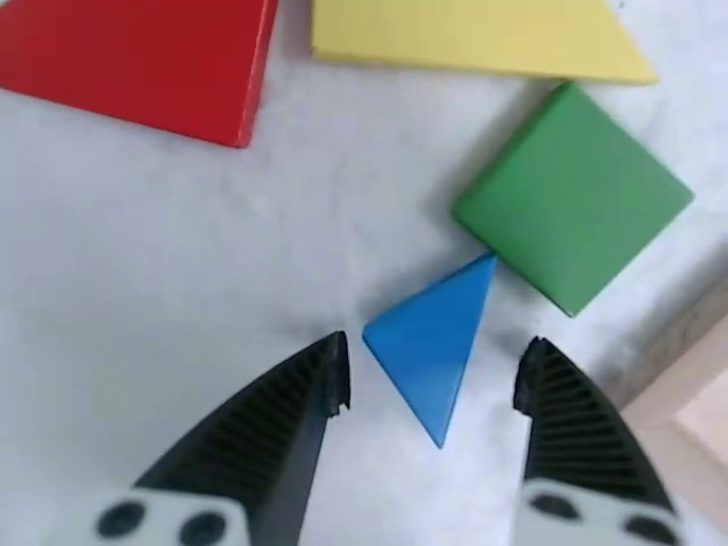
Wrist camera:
Prompt: Give me the depth of pixel <110, 220>. No need to be exact.
Response: About 0.13 m

Prompt: please estimate depth for pixel <581, 321>
No need to be exact.
Response: About 0.13 m

Prompt: Pixel <196, 258> is how far from the camera? No need to be exact.
Response: About 0.13 m

